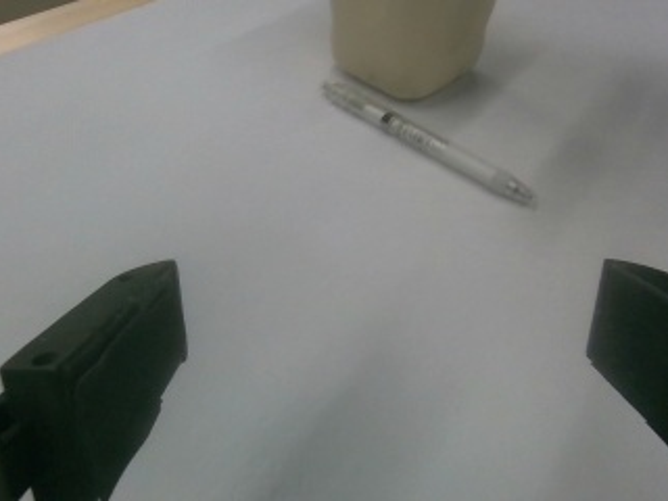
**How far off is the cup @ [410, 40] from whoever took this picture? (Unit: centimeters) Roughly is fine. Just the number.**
25

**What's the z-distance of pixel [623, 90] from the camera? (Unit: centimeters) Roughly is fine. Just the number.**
30

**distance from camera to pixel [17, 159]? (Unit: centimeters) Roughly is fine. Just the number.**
25

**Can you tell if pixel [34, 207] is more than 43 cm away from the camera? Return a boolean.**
false

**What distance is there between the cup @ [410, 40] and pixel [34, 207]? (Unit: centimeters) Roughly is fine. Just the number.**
21

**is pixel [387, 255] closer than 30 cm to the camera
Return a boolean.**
true

